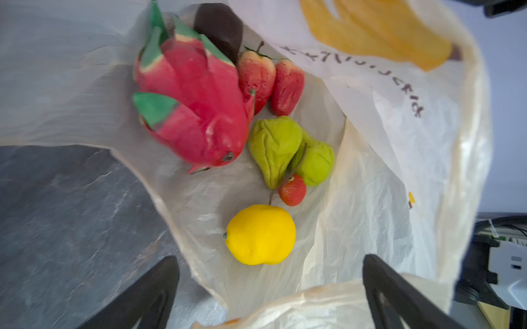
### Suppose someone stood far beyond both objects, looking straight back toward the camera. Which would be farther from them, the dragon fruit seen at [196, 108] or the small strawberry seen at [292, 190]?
the dragon fruit

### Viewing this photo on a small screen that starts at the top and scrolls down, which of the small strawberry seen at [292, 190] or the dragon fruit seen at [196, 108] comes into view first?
the dragon fruit

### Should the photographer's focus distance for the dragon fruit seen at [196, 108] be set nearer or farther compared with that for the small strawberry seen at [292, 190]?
nearer

